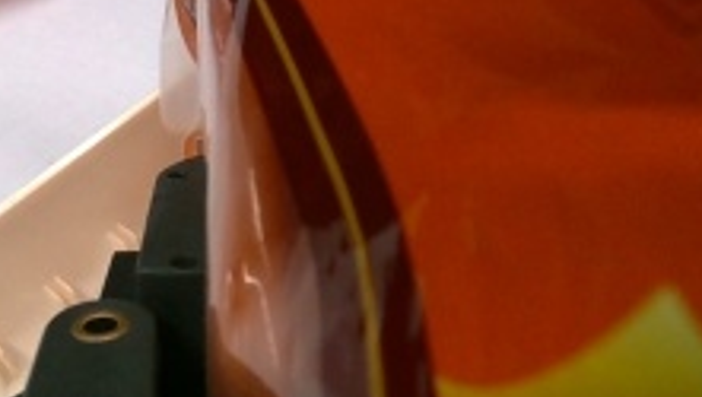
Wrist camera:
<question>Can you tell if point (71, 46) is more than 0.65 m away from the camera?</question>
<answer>no</answer>
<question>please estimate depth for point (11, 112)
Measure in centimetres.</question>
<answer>about 25.4 cm</answer>
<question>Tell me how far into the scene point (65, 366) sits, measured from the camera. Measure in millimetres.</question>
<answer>about 70 mm</answer>
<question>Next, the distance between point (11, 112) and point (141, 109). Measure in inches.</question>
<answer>about 3.9 in</answer>
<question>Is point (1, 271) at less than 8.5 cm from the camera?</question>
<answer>no</answer>
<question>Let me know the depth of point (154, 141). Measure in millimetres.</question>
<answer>about 198 mm</answer>
